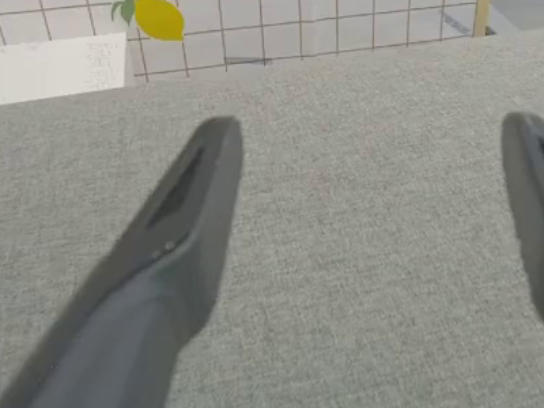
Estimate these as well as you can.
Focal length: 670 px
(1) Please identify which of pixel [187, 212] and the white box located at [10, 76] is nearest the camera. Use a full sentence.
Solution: Between pixel [187, 212] and the white box located at [10, 76], the lens is nearest to pixel [187, 212].
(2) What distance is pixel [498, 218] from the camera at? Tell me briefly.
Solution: By my estimate, pixel [498, 218] is 21.7 cm from the camera.
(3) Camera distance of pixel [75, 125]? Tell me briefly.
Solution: The photo places pixel [75, 125] at a depth of 28.5 cm.
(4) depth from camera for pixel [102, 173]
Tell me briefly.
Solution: By my estimate, pixel [102, 173] is 25.5 cm from the camera.
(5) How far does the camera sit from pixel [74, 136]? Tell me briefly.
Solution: The camera sees pixel [74, 136] at a depth of 27.7 cm.
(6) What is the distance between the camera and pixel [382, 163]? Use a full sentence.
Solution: The distance between the camera and pixel [382, 163] comes out to 24.5 cm.
